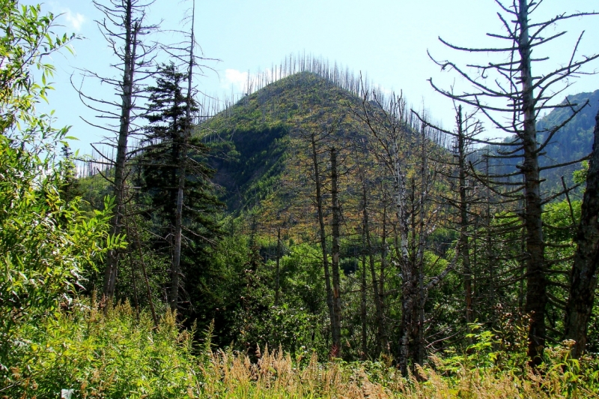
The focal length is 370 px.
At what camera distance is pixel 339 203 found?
52.1ft

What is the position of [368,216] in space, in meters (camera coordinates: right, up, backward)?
(3.40, -0.83, -18.22)

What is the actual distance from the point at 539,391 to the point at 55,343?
158 inches

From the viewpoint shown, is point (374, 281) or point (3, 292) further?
point (374, 281)

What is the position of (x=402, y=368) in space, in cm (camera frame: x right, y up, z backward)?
(219, -359, -789)

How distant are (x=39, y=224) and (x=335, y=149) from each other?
39.8 feet

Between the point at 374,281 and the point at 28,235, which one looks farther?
the point at 374,281

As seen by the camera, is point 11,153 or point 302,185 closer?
point 11,153

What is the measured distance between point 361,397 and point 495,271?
14494mm

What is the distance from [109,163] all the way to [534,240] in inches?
299

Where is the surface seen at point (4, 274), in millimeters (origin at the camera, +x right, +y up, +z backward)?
(-2028, -513, -2555)

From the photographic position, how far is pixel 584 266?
3906mm

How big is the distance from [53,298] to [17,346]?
52 cm

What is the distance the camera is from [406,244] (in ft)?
26.0

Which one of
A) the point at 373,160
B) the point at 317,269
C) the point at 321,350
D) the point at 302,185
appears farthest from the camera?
the point at 317,269

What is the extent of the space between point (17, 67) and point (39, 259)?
1.73 m

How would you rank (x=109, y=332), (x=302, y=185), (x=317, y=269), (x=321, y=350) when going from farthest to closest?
(x=317, y=269)
(x=321, y=350)
(x=302, y=185)
(x=109, y=332)

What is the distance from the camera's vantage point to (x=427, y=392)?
3080mm

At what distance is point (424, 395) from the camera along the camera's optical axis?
3.17m

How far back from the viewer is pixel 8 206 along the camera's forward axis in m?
2.83

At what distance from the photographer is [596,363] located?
3764 millimetres

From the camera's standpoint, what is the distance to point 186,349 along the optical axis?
4465 mm

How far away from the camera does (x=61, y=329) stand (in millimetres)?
3439
